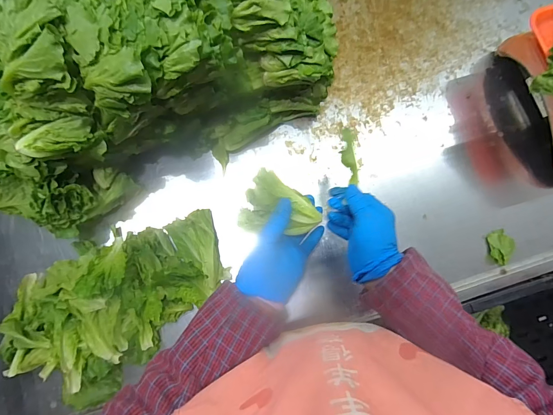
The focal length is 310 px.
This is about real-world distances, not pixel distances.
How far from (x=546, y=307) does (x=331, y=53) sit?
0.740 meters

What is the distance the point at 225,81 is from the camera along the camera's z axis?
0.468 metres

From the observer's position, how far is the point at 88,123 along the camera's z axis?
17.15 inches

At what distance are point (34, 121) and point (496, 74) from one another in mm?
802

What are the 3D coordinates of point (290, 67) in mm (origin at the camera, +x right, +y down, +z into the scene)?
(22, -216, 474)

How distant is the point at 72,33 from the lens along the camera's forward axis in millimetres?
363

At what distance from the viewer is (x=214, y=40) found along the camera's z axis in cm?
38.4

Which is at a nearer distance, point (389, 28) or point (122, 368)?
point (122, 368)

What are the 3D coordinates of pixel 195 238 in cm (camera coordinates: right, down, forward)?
(-14.1, 5.3, 53.2)

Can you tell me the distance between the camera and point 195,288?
0.517 meters

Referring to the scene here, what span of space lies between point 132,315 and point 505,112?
798 millimetres

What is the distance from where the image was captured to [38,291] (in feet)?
1.698

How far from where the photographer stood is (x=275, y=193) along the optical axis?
1.253 feet

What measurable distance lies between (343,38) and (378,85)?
0.124m

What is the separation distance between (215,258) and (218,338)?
0.206 meters

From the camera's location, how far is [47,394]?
1.667ft

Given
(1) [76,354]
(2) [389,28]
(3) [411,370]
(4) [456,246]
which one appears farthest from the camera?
(2) [389,28]

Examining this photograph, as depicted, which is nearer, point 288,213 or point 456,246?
point 288,213

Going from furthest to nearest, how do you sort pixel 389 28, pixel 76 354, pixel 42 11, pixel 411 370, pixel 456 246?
pixel 389 28 > pixel 456 246 > pixel 76 354 > pixel 42 11 > pixel 411 370

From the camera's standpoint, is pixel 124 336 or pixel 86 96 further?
pixel 124 336

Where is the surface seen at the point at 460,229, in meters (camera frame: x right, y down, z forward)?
(0.337, 0.040, 0.564)

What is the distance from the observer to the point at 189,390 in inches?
11.79

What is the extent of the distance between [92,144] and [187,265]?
9.09 inches
